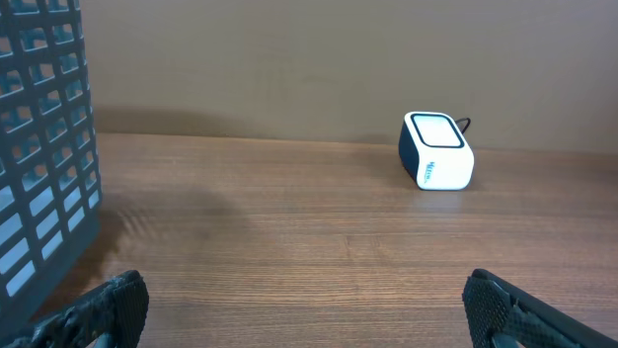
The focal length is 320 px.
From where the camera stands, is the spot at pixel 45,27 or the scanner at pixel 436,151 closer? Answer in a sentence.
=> Looking at the spot at pixel 45,27 and the scanner at pixel 436,151, the camera sits closer to the spot at pixel 45,27.
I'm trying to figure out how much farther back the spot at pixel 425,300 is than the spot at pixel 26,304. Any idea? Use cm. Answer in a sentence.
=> Seen from the camera, the spot at pixel 425,300 lies further off than the spot at pixel 26,304 by about 6.6 centimetres.
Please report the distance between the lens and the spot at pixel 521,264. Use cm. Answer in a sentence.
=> The spot at pixel 521,264 lies at roughly 36.8 centimetres from the camera.
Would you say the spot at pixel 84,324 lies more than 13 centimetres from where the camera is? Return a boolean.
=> false
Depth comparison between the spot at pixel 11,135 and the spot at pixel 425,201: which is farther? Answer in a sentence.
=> For the spot at pixel 11,135 versus the spot at pixel 425,201, the deeper object is the spot at pixel 425,201.
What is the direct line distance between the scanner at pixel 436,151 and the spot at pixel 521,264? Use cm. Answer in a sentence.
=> The direct distance between the scanner at pixel 436,151 and the spot at pixel 521,264 works out to 18.6 centimetres.
